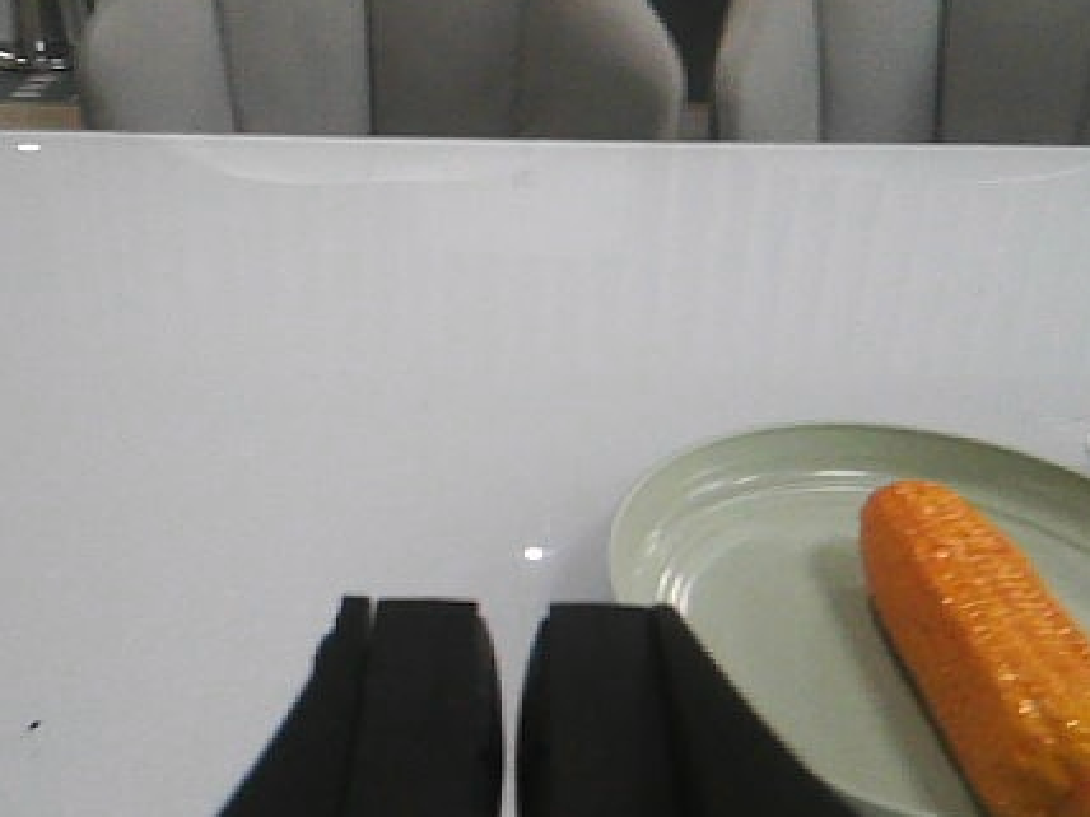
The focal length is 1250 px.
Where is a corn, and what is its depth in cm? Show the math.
Location: (1050, 736)
Opposite edges: (928, 704), (1073, 620)
Size in the image = sqrt((1073 - 928)**2 + (704 - 620)**2) = 168 px
Real size ~ 4.3 cm
Depth = focal length * real size / size in the image = 1250 * 4.3 / 168 = 32.0 cm
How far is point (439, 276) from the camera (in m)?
0.646
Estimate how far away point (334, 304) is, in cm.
60.8
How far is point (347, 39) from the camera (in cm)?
110.4
